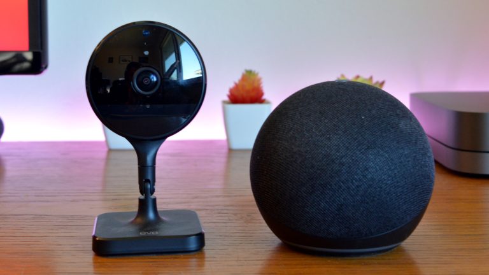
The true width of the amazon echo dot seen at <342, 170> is 0.097 m.
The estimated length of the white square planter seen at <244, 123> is 0.058 m.
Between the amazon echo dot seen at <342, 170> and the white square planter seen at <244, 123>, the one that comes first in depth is the amazon echo dot.
